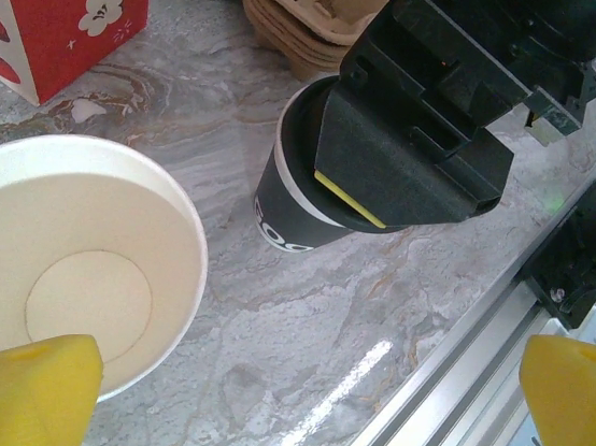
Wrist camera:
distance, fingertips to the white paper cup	16.8 cm
